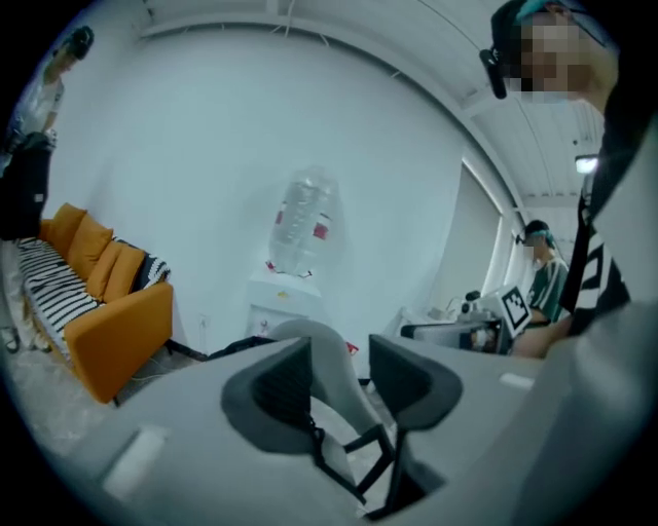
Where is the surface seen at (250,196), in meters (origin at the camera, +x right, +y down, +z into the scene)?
(-0.458, -0.359, 0.755)

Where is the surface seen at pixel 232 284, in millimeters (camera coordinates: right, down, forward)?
(-576, 126, 791)

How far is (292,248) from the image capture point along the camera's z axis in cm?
62.5

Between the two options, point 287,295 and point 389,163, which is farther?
point 389,163

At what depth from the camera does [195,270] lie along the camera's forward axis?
72.5 centimetres

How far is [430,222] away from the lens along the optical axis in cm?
109.0

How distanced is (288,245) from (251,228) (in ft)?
1.076

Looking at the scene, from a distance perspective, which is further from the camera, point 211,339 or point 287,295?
point 211,339

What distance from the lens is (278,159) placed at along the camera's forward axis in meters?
0.759

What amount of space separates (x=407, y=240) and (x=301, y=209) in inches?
31.45

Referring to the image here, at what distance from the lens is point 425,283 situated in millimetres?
1175

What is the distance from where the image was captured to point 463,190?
119.2 cm

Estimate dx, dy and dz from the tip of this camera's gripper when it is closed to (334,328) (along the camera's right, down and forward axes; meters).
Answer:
(-0.002, 0.399, 0.900)

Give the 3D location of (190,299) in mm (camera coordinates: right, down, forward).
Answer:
(-868, 228, 732)

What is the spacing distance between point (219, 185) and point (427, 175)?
56.35 inches

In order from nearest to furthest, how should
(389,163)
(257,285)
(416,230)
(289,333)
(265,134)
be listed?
(289,333) < (257,285) < (265,134) < (389,163) < (416,230)

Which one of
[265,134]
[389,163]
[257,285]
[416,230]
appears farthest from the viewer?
[416,230]

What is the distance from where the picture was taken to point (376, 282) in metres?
1.035

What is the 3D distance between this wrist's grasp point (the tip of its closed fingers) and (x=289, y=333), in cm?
44.8

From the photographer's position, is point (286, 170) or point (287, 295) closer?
point (287, 295)

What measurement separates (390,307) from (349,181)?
3.051 feet

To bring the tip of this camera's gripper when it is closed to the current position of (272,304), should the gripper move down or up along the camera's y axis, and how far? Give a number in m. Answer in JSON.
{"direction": "down", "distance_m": 0.115}

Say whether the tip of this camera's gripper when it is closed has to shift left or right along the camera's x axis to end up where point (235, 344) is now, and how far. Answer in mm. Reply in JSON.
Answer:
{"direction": "left", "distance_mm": 210}

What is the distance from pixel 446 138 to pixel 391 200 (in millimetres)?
1029

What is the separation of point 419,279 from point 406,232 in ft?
1.346

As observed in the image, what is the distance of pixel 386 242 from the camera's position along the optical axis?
1006 millimetres

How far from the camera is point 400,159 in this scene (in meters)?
0.941
